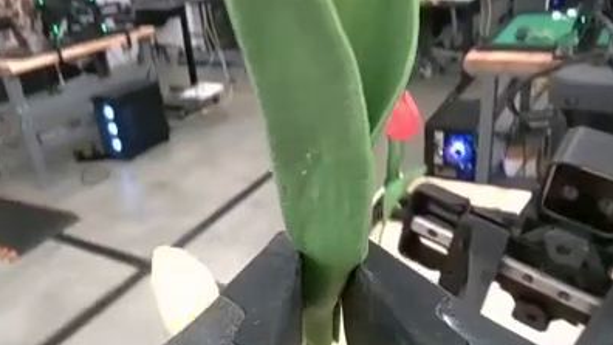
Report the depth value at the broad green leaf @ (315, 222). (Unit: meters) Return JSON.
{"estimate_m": 0.09}
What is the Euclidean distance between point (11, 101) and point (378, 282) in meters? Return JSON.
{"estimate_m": 3.54}
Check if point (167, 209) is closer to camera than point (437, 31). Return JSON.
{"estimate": true}
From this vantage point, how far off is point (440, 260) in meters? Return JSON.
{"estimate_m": 0.34}
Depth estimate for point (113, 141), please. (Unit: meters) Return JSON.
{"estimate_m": 3.51}
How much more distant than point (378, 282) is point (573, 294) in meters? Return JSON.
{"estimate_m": 0.21}
